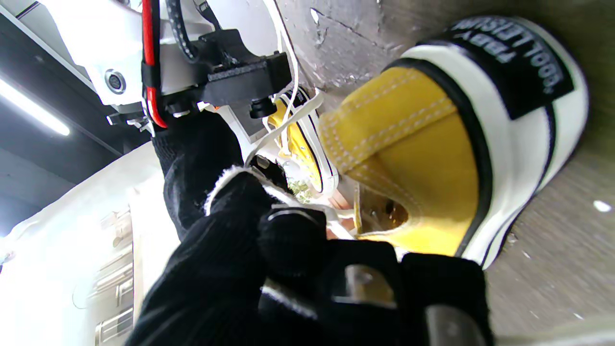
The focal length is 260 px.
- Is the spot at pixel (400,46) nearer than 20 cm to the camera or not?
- yes
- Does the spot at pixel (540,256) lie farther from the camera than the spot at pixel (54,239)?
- no
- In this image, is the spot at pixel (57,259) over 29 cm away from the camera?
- yes
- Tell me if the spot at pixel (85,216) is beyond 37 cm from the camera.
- yes
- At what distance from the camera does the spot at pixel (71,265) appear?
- 68.5 cm, roughly.
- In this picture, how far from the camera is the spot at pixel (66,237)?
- Estimated at 74.4 cm.
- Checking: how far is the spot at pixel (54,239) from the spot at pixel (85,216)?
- About 11.2 cm.
